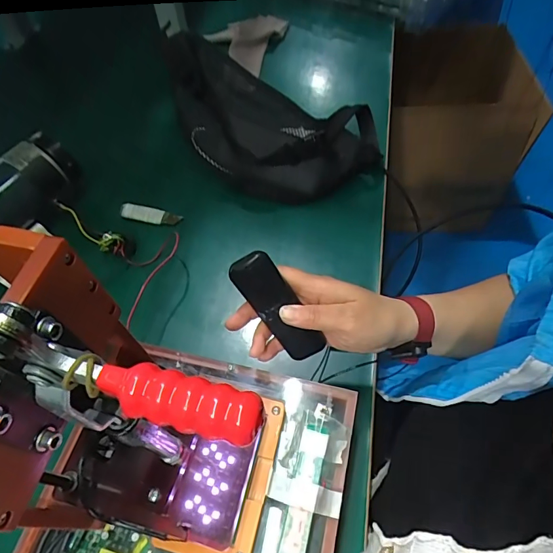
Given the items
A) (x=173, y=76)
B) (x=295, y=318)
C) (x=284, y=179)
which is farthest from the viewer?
(x=284, y=179)

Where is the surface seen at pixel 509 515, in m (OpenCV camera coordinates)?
(0.124, 0.128, 0.222)

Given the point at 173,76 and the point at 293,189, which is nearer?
the point at 173,76

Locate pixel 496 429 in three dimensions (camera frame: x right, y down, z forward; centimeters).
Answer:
(13.5, 9.4, 25.6)

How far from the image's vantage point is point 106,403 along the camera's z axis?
213mm

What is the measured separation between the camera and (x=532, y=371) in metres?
0.228

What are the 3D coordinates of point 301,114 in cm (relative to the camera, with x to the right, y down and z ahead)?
(3.3, -21.7, 56.0)

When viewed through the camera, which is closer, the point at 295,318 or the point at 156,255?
the point at 295,318

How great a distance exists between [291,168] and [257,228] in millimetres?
95

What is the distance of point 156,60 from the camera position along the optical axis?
522mm

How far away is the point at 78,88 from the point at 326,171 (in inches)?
16.04

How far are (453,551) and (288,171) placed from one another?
46.1 centimetres

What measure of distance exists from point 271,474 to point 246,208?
1.218 ft

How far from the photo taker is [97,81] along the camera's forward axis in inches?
24.28

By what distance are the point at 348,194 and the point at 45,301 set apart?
18.80 inches

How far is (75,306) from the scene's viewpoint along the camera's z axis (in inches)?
8.77

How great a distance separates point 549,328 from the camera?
0.764 feet

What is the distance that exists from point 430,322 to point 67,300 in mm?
289

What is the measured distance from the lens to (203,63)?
0.519 m

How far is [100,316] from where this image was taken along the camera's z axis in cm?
24.5

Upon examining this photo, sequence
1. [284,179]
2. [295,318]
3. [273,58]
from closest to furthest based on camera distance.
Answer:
[295,318]
[284,179]
[273,58]

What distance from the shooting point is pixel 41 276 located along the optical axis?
195 millimetres

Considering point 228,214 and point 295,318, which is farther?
point 228,214
